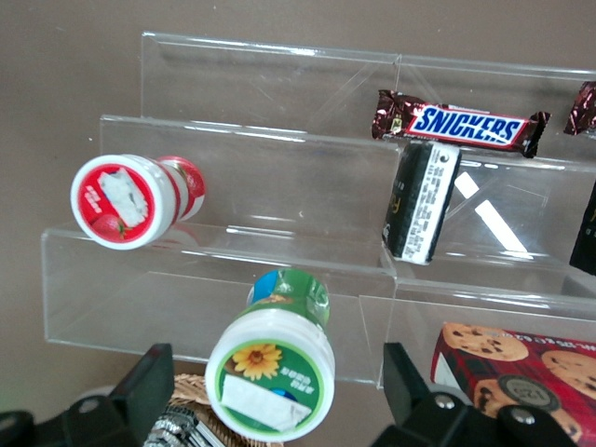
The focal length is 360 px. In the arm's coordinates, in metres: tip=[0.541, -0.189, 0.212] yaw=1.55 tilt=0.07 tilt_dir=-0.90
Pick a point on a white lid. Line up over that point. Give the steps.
White lid: at (270, 374)
Where the gripper would land: (279, 347)
Gap right in the picture ~ -0.003 m
Gap up in the picture ~ -0.006 m
Picture right, in the arm's axes = (cos(yaw), sin(yaw)) = (cos(1.55), sin(1.55)) = (0.021, 1.000)
Picture up, in the arm's axes = (-sin(yaw), cos(yaw)) = (-1.000, 0.021)
Move = gap right * picture right + gap up * picture up = -0.003 * (0.021, 1.000) + (-0.006) * (-1.000, 0.021) = (0.006, -0.003) m
New position = tip + move = (0.541, -0.189) + (0.006, -0.003) = (0.547, -0.192) m
Length of the move = sqrt(0.006**2 + (-0.003)**2) = 0.007 m
Already lined up (within 0.02 m)? 0.007 < 0.02, so yes
